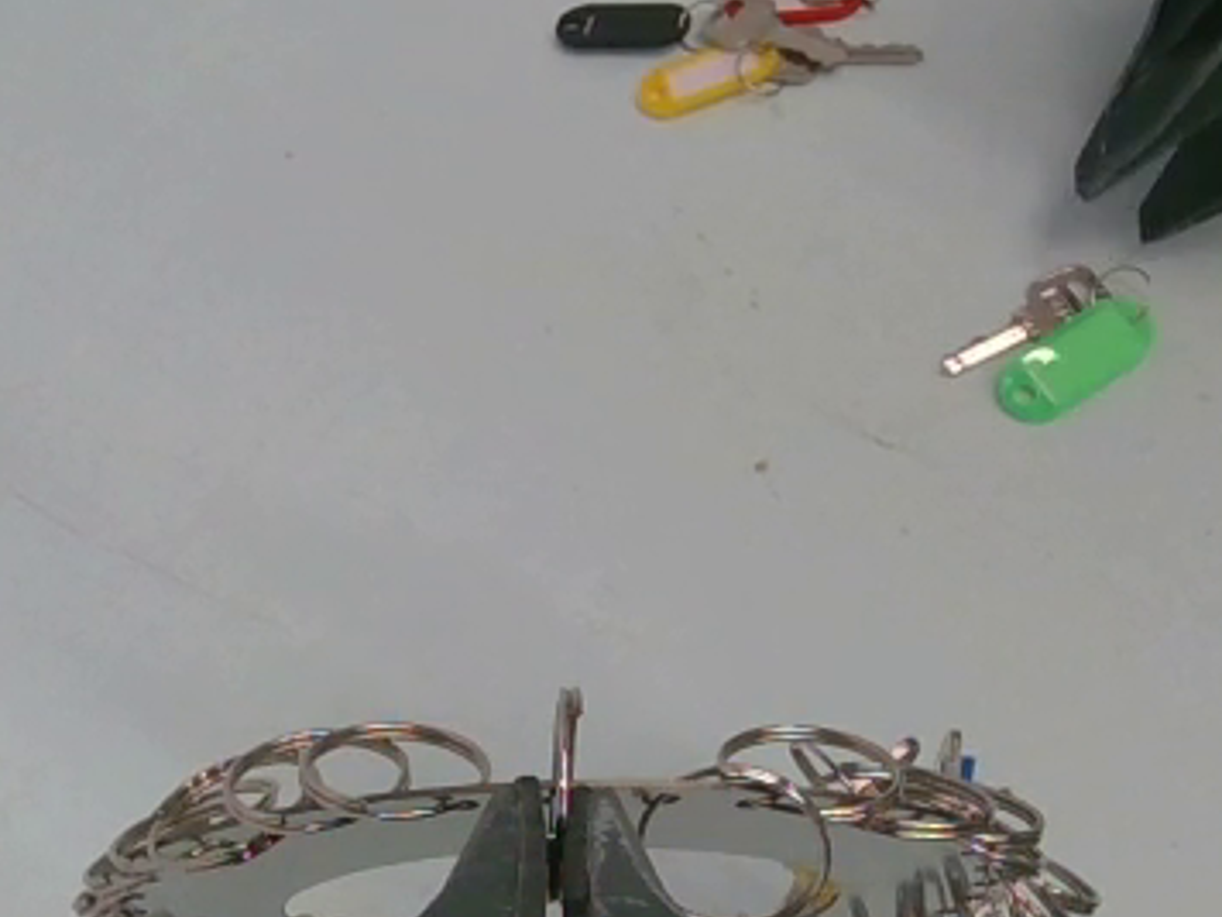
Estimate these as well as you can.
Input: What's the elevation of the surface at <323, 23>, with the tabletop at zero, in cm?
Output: 0.0 cm
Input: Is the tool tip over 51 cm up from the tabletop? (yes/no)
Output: No
